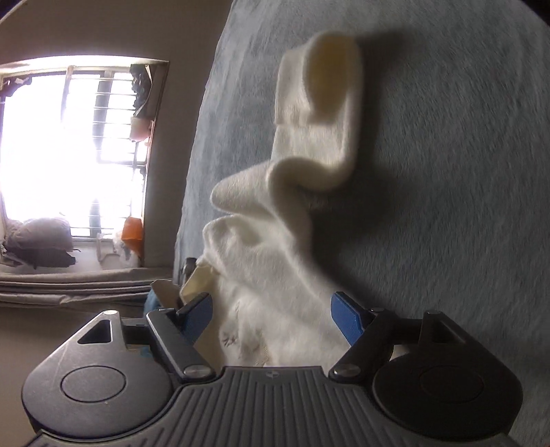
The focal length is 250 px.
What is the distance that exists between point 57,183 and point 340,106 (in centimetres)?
253.5

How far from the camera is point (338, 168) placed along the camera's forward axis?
20.8 centimetres

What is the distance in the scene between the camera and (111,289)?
4.897ft

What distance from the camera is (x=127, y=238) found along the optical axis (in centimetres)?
163.3

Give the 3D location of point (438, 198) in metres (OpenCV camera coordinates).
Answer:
(0.108, -0.024, 0.141)

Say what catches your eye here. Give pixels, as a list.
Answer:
- bunched sleeve [309, 113]

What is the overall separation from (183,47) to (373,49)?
1.371m

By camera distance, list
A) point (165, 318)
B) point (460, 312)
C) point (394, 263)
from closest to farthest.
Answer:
1. point (165, 318)
2. point (460, 312)
3. point (394, 263)

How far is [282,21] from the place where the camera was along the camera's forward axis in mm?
307

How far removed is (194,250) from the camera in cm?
73.4

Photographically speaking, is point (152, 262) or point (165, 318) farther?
point (152, 262)

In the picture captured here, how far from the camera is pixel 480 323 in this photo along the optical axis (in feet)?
0.361

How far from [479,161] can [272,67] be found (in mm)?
331

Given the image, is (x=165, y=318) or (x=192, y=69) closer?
(x=165, y=318)

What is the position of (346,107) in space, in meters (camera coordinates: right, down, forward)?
(0.064, -0.110, 0.196)

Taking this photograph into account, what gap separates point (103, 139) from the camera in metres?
1.724

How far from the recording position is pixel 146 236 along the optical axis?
1.627 m

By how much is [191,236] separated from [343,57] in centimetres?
67.9
